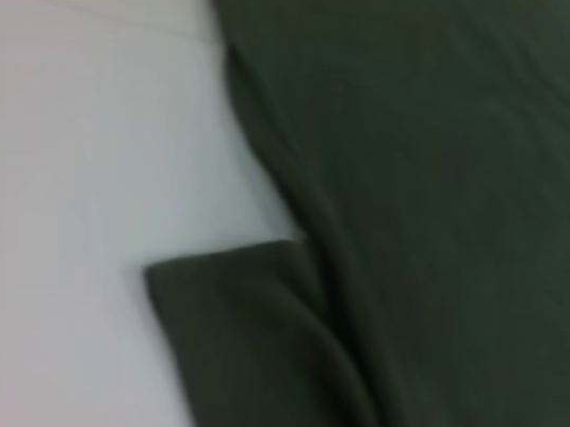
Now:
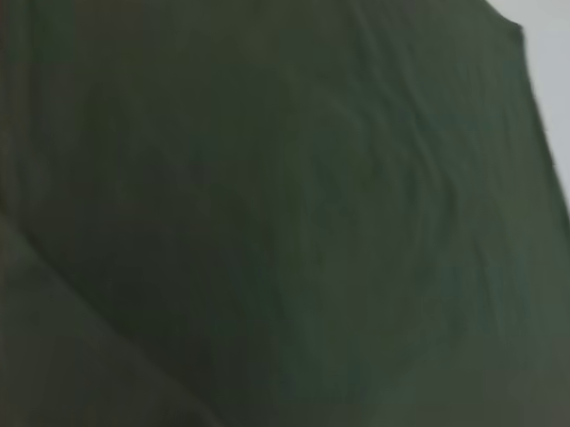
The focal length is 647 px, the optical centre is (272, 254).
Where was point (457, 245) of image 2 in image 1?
out of view
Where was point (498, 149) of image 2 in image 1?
out of view
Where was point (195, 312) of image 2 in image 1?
[461, 307]
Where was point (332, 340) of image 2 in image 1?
[568, 312]
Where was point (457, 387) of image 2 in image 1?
out of view
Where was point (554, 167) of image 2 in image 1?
out of view
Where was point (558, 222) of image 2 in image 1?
out of view
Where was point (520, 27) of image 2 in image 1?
out of view
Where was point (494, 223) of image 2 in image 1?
out of view
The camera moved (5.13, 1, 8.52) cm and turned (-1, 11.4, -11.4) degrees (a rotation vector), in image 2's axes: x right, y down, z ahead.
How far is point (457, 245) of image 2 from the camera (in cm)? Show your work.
Same point in image 1: out of view, so can't triangulate
Depth by eye ~ 41.0 cm
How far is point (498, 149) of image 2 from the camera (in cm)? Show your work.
Same point in image 1: out of view, so can't triangulate
Depth by eye ~ 51.6 cm
